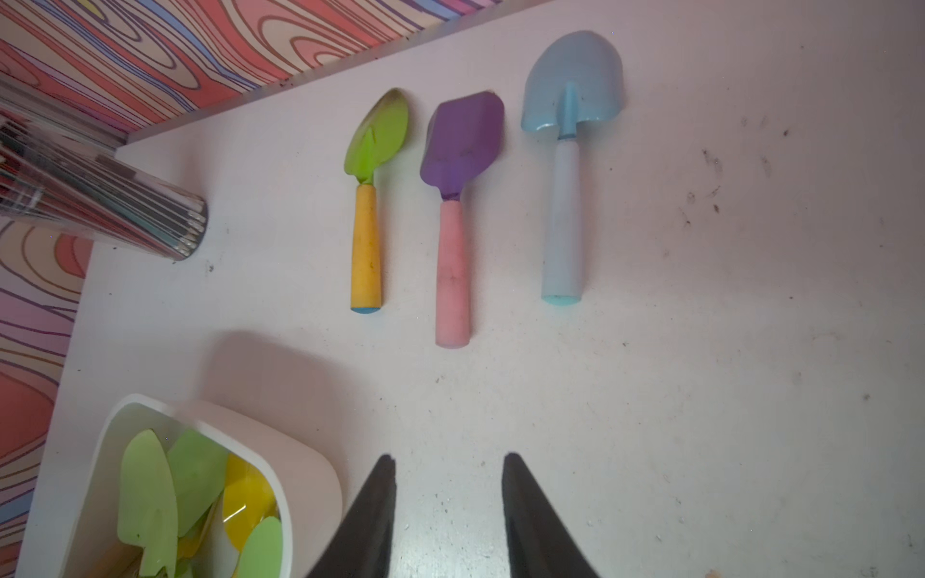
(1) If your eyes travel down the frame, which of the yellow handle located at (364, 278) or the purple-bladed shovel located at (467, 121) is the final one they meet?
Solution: the yellow handle
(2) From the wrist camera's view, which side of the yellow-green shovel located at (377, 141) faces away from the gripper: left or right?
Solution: left
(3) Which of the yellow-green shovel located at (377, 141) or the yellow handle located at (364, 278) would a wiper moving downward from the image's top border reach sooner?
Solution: the yellow-green shovel
